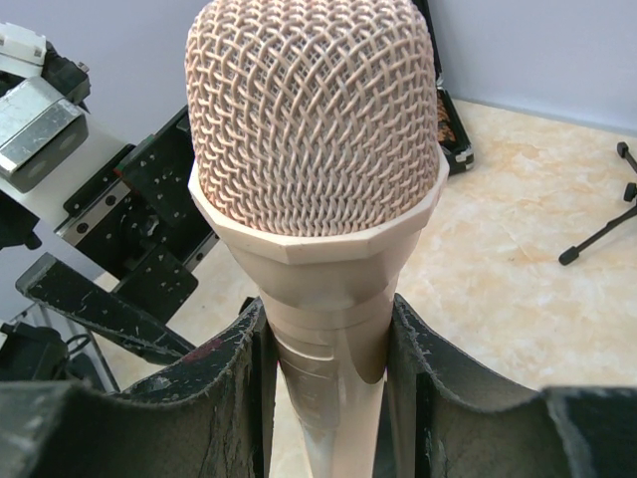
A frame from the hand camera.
What's the range from the camera to point x=579, y=382?
(A) 62.8 centimetres
(B) 37.6 centimetres
Answer: (B) 37.6 centimetres
What's the range from the camera to point x=92, y=347?
(A) 64.1 centimetres
(B) 129.0 centimetres
(C) 259.4 centimetres
(D) 31.9 centimetres
Answer: (A) 64.1 centimetres
What's the range from the camera to point x=436, y=40?
(A) 73.5 centimetres
(B) 49.4 centimetres
Answer: (A) 73.5 centimetres
